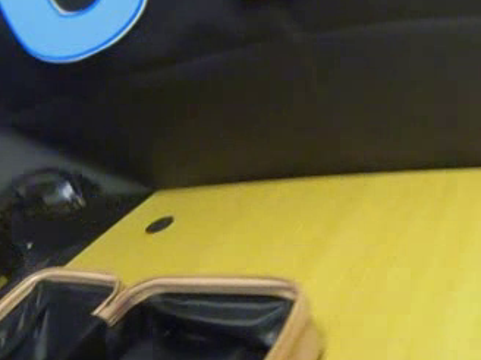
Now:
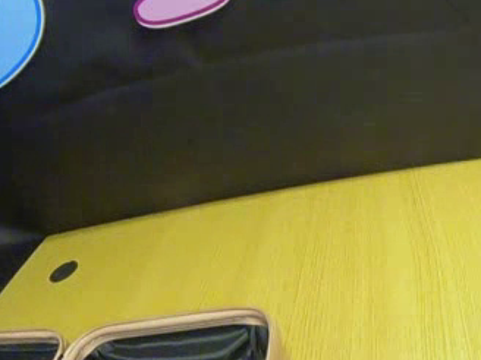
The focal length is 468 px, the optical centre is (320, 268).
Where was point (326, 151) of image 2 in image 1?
[429, 135]
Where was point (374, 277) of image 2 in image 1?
[444, 272]
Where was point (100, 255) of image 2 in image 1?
[197, 214]
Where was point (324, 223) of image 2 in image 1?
[415, 210]
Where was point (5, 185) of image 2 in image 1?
[115, 138]
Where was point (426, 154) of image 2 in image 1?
out of view
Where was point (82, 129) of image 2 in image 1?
[188, 91]
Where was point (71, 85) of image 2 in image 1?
[176, 48]
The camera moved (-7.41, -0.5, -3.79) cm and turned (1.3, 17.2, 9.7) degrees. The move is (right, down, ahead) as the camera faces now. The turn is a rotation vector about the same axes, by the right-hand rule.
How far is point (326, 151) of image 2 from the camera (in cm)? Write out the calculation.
Match in image 1: (429, 135)
Lens distortion: too large to triangulate
Estimated depth ~ 61.5 cm
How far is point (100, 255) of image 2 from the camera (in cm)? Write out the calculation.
Match in image 1: (197, 214)
Lens distortion: too large to triangulate
Estimated depth ~ 68.9 cm
